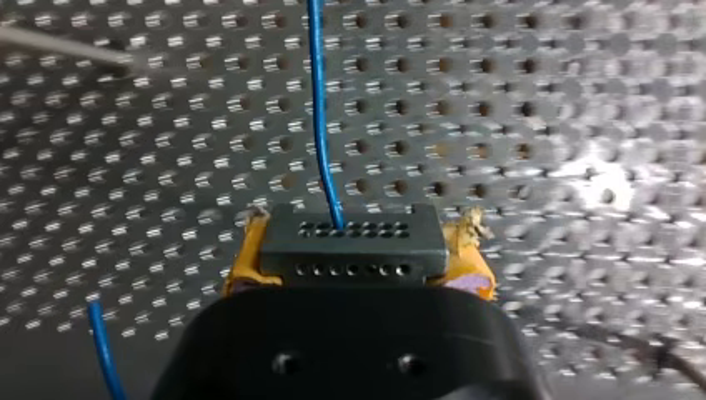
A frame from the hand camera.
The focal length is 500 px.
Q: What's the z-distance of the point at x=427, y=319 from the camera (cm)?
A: Roughly 7.9 cm from the viewpoint.
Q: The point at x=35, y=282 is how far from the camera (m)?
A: 0.287 m from the camera.
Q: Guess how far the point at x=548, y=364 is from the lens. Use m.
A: 0.258 m or so.
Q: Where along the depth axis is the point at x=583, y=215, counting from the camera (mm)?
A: It's roughly 243 mm from the lens.
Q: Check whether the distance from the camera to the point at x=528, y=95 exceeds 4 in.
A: yes
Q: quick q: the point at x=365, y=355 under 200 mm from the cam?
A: yes
